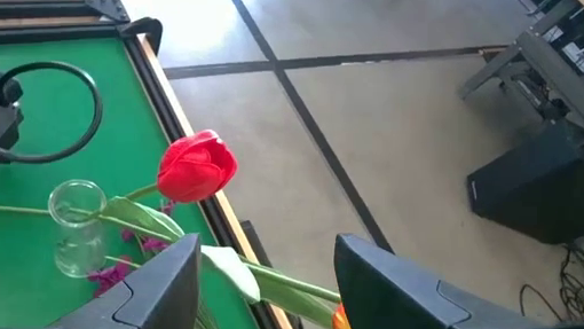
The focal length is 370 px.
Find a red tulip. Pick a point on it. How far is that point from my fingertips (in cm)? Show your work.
Where the fingertips would meet: at (277, 253), depth ≈ 10.9 cm
Red tulip: at (198, 167), depth ≈ 17.7 cm
Ahead = object depth − fingertip depth = 17.7 − 10.9 = 6.8 cm
Right of the fingertips ≈ -3.1 cm
Down from the fingertips ≈ -2.9 cm
Distance = √(ahead² + right² + down²) = √(6.8² + (-3.1)² + (-2.9)²) = 8.0 cm
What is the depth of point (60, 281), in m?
0.420
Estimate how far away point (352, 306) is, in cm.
9.4
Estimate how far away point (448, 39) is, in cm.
287.5
